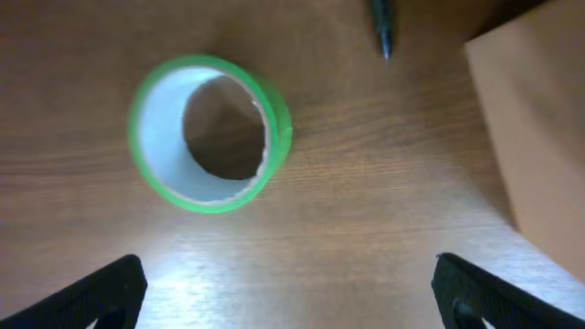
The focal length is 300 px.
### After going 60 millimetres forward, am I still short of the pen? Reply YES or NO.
YES

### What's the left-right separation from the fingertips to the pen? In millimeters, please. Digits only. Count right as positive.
55

